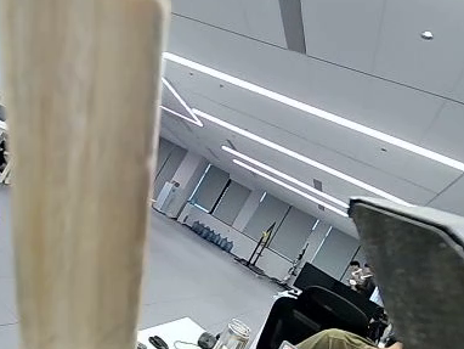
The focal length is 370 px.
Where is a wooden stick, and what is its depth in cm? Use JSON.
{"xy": [79, 236], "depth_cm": 6.8}
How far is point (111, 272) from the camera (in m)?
0.07
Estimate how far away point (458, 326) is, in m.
0.07
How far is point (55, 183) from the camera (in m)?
0.07
